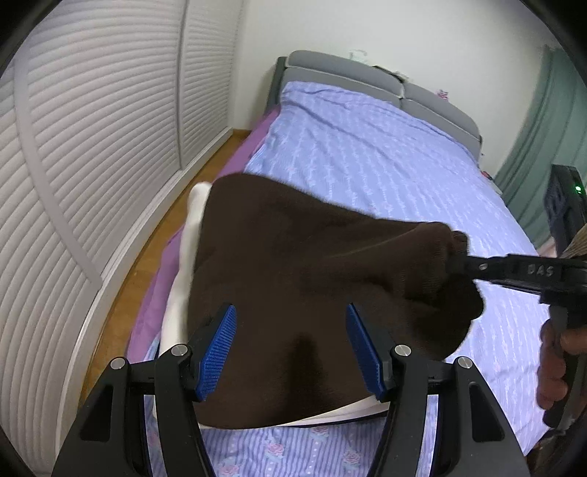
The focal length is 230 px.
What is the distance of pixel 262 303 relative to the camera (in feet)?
0.533

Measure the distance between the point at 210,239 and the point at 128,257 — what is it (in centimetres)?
93.7

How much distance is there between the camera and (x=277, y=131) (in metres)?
0.737

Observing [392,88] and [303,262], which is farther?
[392,88]

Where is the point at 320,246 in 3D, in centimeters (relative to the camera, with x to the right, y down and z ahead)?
(2.5, -0.1, 19.0)

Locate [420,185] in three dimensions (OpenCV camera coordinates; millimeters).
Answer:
(439, -212, 657)

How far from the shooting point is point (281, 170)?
0.526 metres

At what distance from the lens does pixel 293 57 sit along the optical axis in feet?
4.006

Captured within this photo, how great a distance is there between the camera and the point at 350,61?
122.6 centimetres

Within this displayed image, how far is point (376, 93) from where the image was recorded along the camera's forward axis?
126.7 centimetres

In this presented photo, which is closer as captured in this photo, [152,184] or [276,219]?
[276,219]

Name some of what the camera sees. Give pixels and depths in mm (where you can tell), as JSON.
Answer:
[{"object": "dark brown ribbed pants", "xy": [312, 278], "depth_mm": 176}, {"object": "green curtain", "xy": [550, 139]}, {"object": "bed", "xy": [385, 154], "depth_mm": 763}, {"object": "cream folded garment", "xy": [183, 275]}, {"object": "grey headboard", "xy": [349, 73], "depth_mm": 1241}]

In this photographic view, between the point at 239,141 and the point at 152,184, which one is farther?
the point at 239,141

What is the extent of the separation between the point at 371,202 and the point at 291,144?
0.323 metres

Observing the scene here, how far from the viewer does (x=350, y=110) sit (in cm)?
103.9

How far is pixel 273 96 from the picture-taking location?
4.514ft

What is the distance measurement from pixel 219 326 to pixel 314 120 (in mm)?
1033
